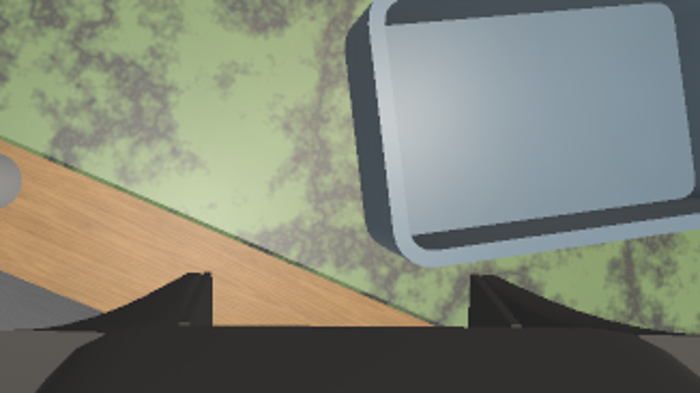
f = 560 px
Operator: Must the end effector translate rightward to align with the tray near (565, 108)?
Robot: Yes.
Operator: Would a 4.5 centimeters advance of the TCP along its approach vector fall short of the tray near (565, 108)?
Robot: Yes.
